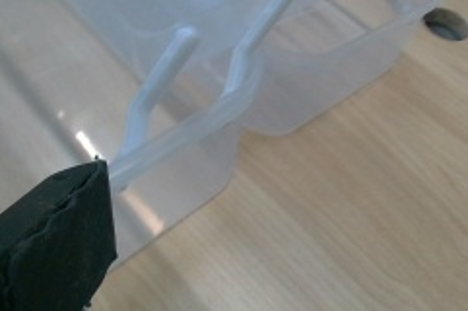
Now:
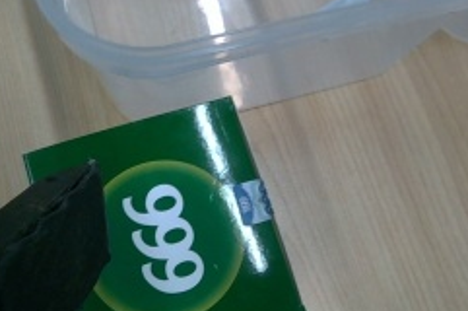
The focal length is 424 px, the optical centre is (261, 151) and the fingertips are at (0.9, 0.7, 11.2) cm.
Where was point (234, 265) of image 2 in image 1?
out of view
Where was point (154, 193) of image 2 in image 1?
out of view
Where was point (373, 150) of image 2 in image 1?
[243, 255]
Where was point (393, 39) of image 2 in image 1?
[206, 158]
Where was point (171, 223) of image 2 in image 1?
out of view
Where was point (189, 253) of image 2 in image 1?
out of view
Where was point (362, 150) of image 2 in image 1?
[232, 260]
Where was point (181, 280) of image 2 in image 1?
out of view
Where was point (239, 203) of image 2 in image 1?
out of view
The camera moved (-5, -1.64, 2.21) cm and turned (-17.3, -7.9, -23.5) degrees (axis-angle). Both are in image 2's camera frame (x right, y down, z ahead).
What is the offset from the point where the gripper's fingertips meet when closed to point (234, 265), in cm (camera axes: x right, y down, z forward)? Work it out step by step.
In image 1: out of view, so can't triangulate
Depth by eye ≈ 14.4 cm
Right of the camera = (x - centre x) · depth / focal length = (234 - 261) · 14.4 / 424 = -0.9 cm
Down from the camera = (y - centre y) · depth / focal length = (265 - 151) · 14.4 / 424 = 3.9 cm
Offset = (right, down, depth) - fingertips = (-0.9, 3.9, 14.4) - (0.9, 0.7, 11.2) = (-1.8, 3.2, 3.2) cm
Between the fingers? no
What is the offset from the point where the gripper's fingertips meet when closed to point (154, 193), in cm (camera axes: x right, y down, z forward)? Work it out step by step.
In image 1: out of view, so can't triangulate
Depth by eye ≈ 14.6 cm
Right of the camera = (x - centre x) · depth / focal length = (154 - 261) · 14.6 / 424 = -3.7 cm
Down from the camera = (y - centre y) · depth / focal length = (193 - 151) · 14.6 / 424 = 1.4 cm
Offset = (right, down, depth) - fingertips = (-3.7, 1.4, 14.6) - (0.9, 0.7, 11.2) = (-4.6, 0.7, 3.4) cm
Between the fingers? no
